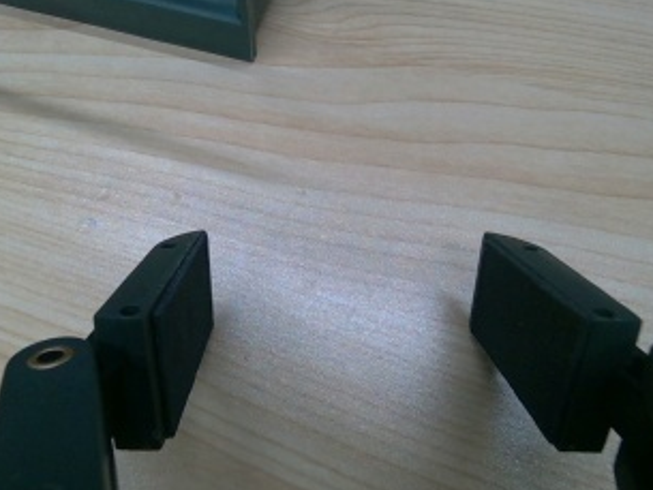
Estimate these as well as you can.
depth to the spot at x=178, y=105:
137mm
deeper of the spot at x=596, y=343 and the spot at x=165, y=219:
the spot at x=165, y=219
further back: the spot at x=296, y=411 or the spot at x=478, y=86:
the spot at x=478, y=86
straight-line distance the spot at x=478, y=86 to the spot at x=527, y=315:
93mm
